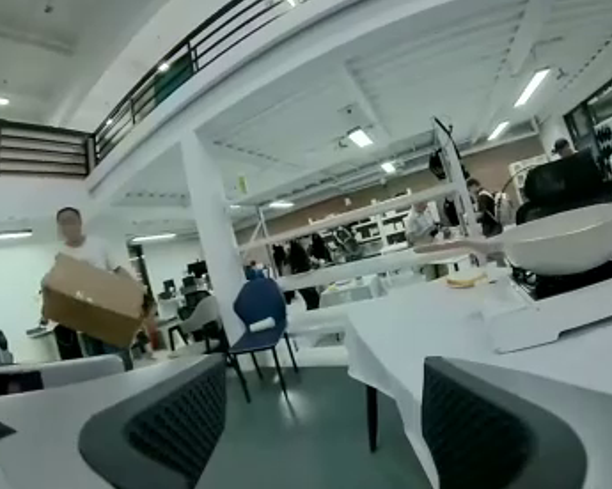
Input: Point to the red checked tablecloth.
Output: I'd need a view that shows the red checked tablecloth, and this one doesn't.
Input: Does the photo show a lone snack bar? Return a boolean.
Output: False
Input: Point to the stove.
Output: x=568, y=314
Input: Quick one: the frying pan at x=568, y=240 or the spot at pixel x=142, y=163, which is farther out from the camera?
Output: The spot at pixel x=142, y=163
